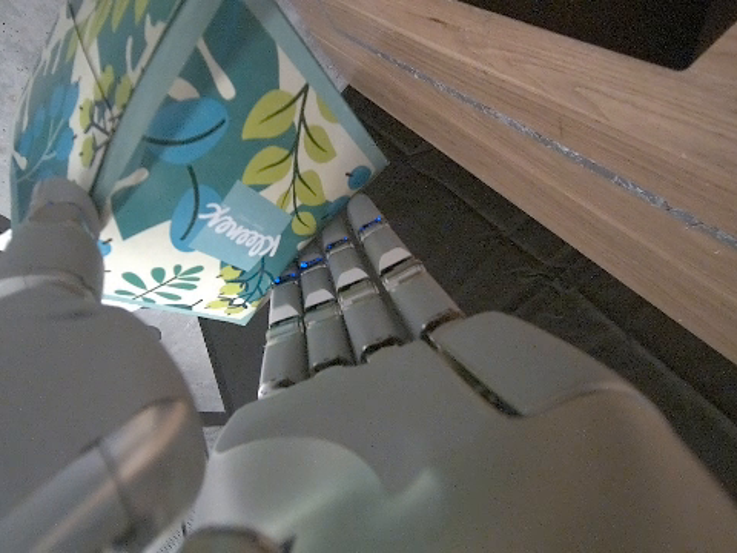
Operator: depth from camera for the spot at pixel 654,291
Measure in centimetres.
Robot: approx. 52 centimetres
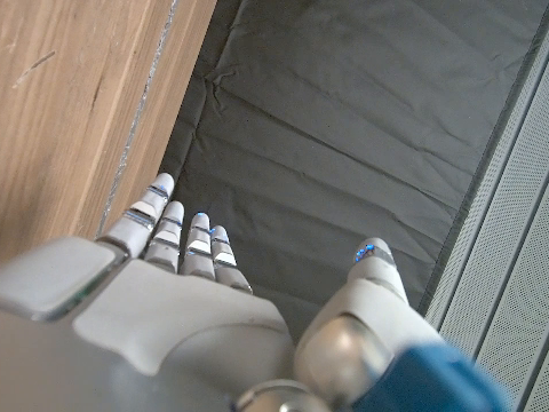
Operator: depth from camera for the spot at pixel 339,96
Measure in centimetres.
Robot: approx. 68 centimetres
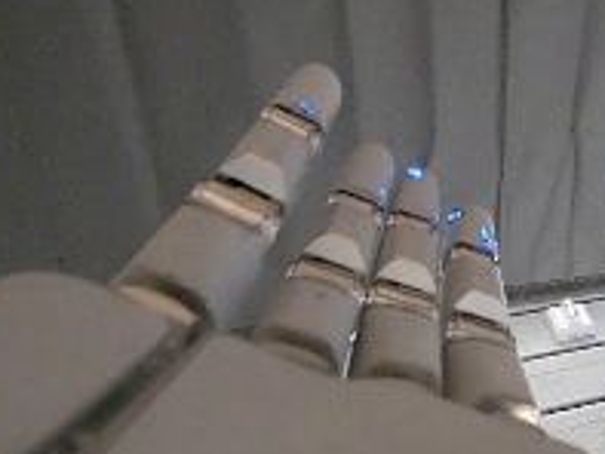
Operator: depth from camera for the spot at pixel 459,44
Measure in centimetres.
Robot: approx. 71 centimetres
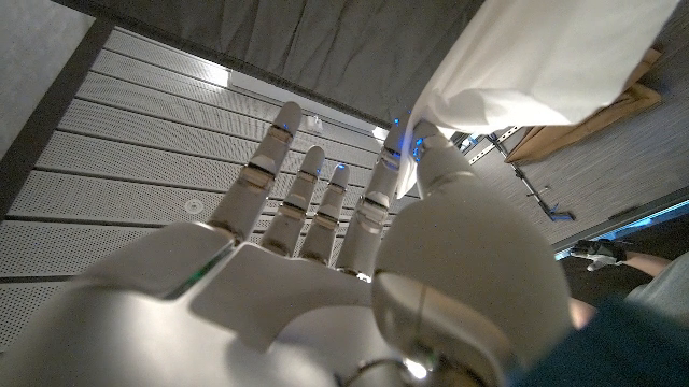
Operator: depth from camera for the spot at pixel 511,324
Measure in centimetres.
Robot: approx. 5 centimetres
